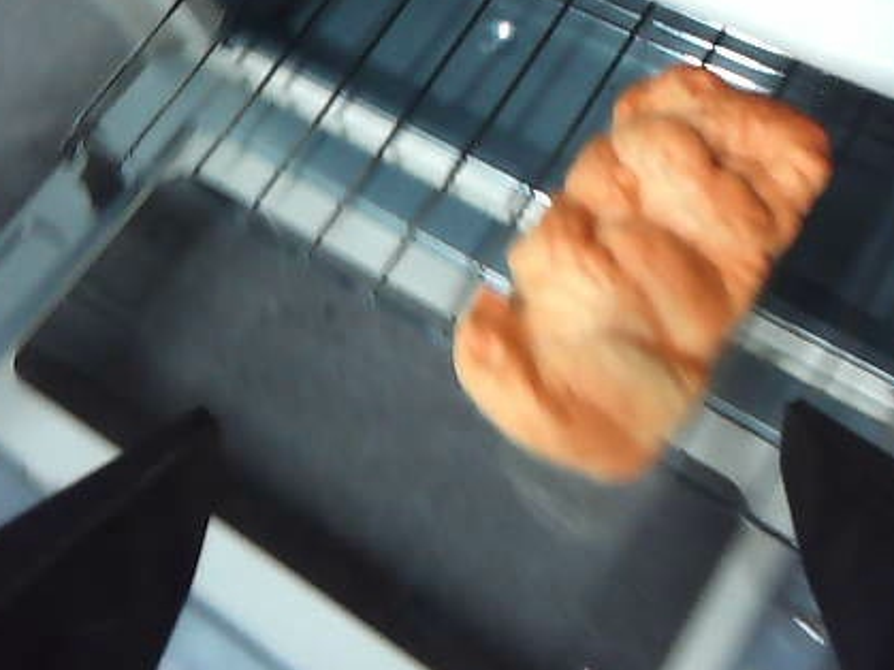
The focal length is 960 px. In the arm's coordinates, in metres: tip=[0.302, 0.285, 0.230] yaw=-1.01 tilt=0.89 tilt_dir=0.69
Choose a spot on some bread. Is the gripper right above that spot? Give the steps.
Bread: at (643, 269)
Spot straight below the gripper: (598, 618)
Error right in the picture ≈ 0.020 m
Error up in the picture ≈ 0.057 m
Picture right, in the arm's axes = (cos(yaw), sin(yaw)) = (cos(-1.01), sin(-1.01)) = (0.532, -0.847)
Picture up, in the arm's axes = (-sin(yaw), cos(yaw)) = (0.847, 0.532)
Move = error right · picture right + error up · picture up = 0.020 · (0.532, -0.847) + 0.057 · (0.847, 0.532) = (0.059, 0.013) m
New position = tip + move = (0.302, 0.285) + (0.059, 0.013) = (0.361, 0.298) m
Distance to move = √(0.059² + 0.013²) = 0.060 m
Lined up (within 0.02 m)? 0.060 ≥ 0.02, so no
